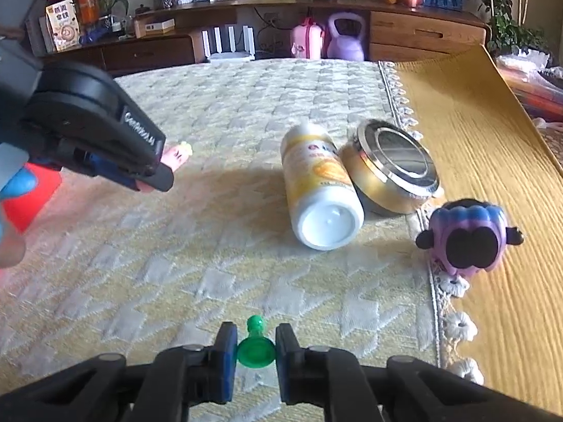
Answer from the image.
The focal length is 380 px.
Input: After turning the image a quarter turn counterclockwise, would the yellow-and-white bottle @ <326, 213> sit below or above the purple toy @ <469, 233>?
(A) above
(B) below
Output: B
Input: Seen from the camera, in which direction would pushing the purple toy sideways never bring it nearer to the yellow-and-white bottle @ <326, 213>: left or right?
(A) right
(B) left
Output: A
